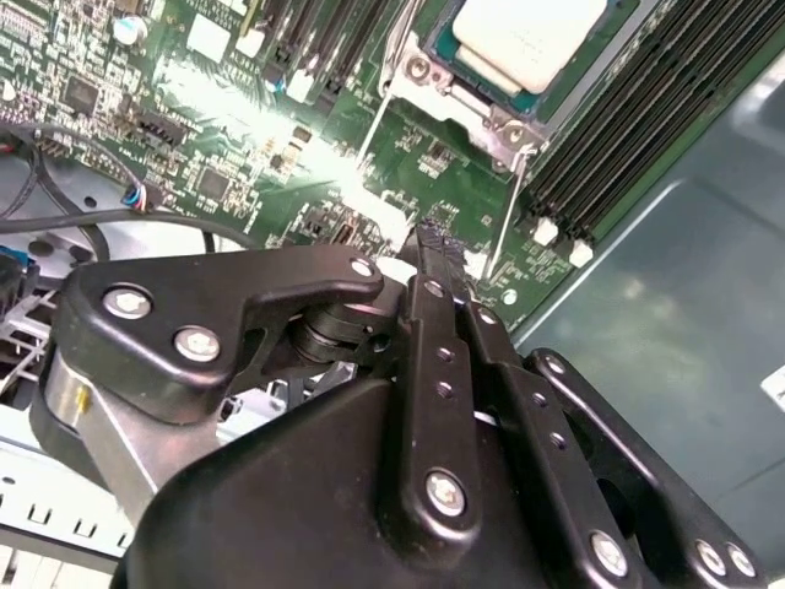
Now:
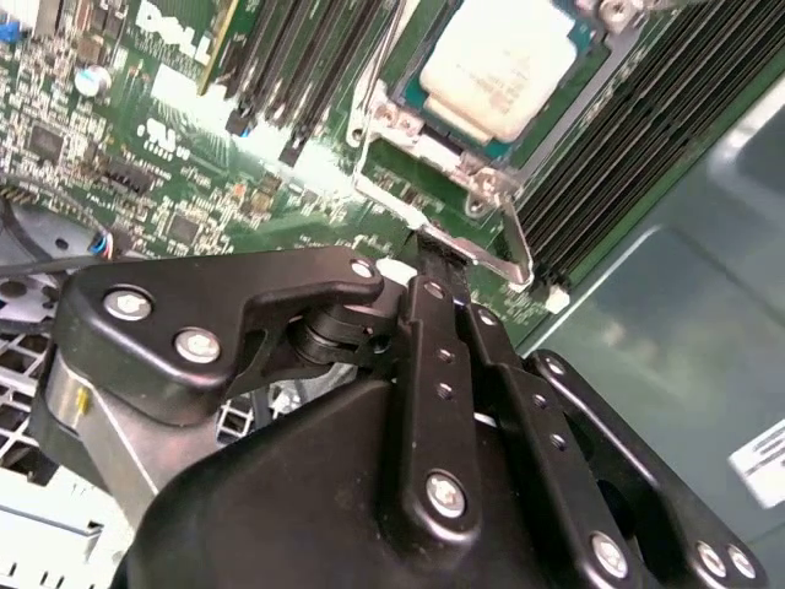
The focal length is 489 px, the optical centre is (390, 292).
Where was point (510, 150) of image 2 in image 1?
[538, 102]
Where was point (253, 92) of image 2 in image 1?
[288, 41]
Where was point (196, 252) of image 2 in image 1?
[225, 208]
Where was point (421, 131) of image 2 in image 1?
[451, 83]
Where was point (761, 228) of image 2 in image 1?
out of view
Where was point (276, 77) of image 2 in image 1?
[311, 27]
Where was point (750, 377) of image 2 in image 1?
[780, 308]
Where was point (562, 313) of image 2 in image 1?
[584, 269]
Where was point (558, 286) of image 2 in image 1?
[581, 241]
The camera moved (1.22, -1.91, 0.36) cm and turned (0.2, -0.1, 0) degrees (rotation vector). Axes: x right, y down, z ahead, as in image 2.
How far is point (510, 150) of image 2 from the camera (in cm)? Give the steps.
Same point in image 1: (538, 102)
Lens distortion: small
With the camera's turn undone = (538, 102) rotated by (-0.2, 0.1, 0) degrees = (539, 104)
Disparity in y = 104 - 150 = -46 px
Pixels from centre = 104 - 292 = -188 px
Depth = (focal length × move down - pixels from centre × move ahead) / disparity = (489 × (-1.91) - (-188) × 0.36) / (-46) = (-933.99 - (-67.68)) / (-46) = -866.31 / (-46) = 18.8 cm
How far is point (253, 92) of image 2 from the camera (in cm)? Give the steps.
Same point in image 1: (288, 41)
Lens distortion: small
With the camera's turn undone = (288, 41) rotated by (-0.2, 0.1, 0) degrees = (289, 43)
Disparity in y = 43 - 92 = -49 px
Pixels from centre = 43 - 292 = -249 px
Depth = (focal length × move down - pixels from centre × move ahead) / disparity = (489 × (-1.91) - (-249) × 0.36) / (-49) = (-933.99 - (-89.64)) / (-49) = -844.35 / (-49) = 17.2 cm
